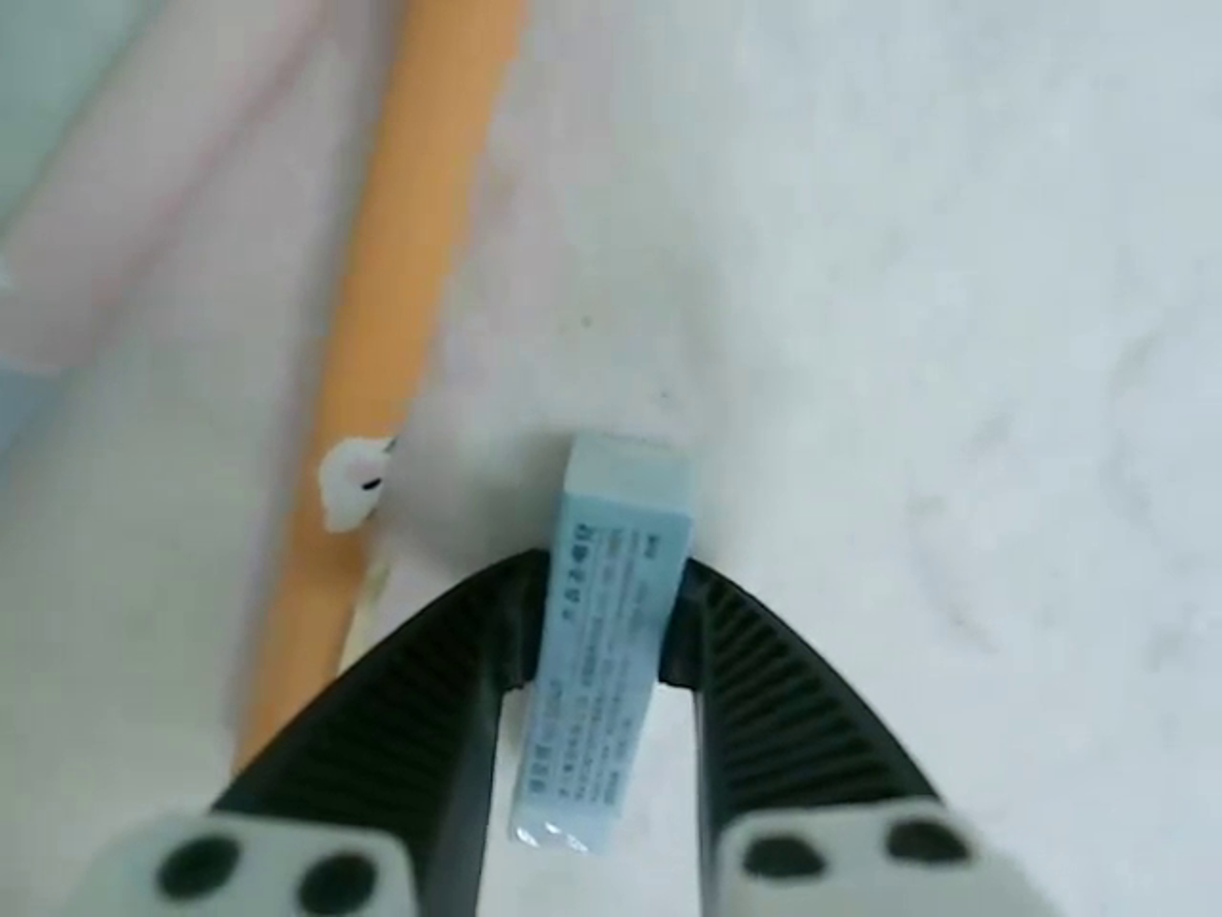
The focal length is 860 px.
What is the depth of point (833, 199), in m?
0.12
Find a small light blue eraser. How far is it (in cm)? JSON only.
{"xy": [621, 545], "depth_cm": 11.9}
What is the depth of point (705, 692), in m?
0.11
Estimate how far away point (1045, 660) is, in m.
0.15
